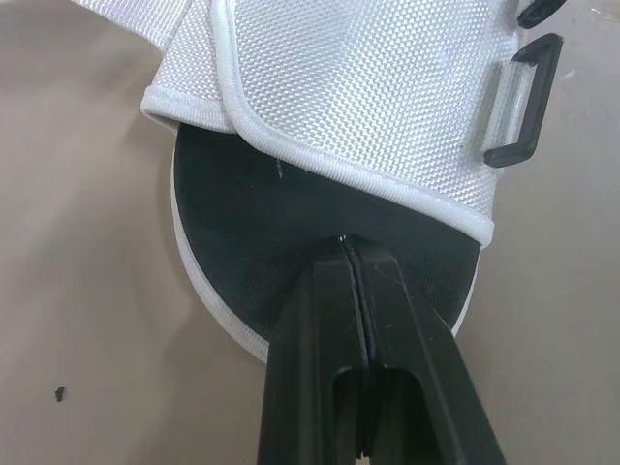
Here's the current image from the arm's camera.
Query: in the picture how much farther away the point at (463, 110) is than the point at (390, 316)
No need to be exact. Reply in plain English.
Result: The point at (463, 110) sits deeper in the scene than the point at (390, 316), by 54 mm.
Query: What's the straight distance from the point at (371, 87) over to the point at (499, 165)? No need to be exact. Reply in plain English.
Result: As the crow flies, the point at (371, 87) to the point at (499, 165) is 43 mm.
Query: Give me the direct distance from the point at (333, 173) to the point at (184, 96). No need to be exact. Reply in plain English.
Result: The actual distance between the point at (333, 173) and the point at (184, 96) is close to 47 mm.
Query: What depth would a depth sensor at the camera report for the point at (333, 173)? No need to be exact. Reply in plain English.
Result: Looking through the camera, the point at (333, 173) is about 100 mm away.
